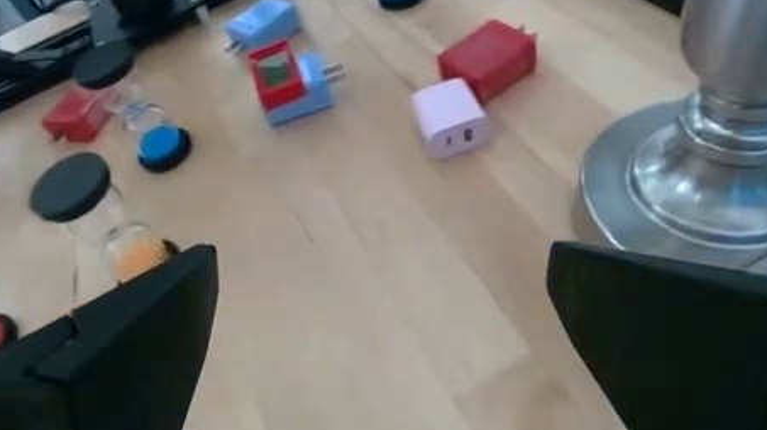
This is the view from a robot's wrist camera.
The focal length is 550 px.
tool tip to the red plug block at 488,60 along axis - 29 cm
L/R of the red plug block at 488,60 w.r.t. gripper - right
